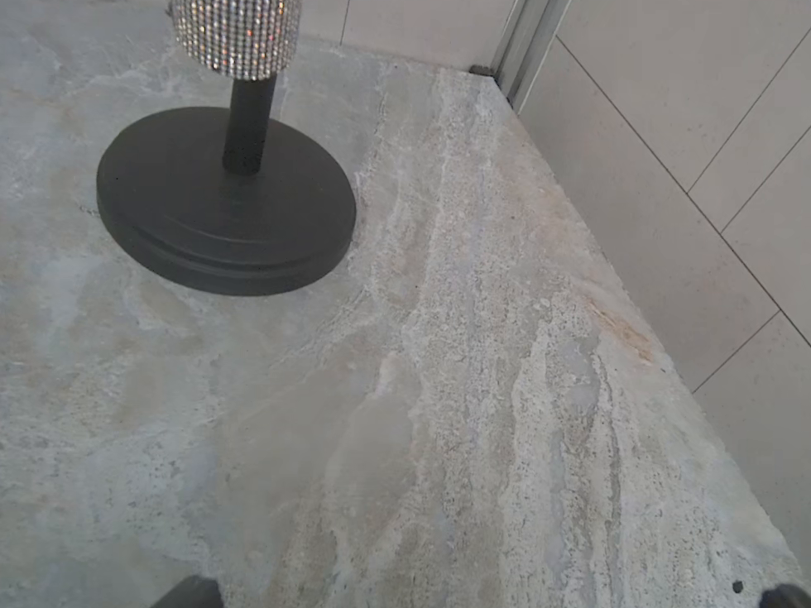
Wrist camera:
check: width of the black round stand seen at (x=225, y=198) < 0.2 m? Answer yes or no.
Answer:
yes
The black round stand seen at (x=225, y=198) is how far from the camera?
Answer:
10 in
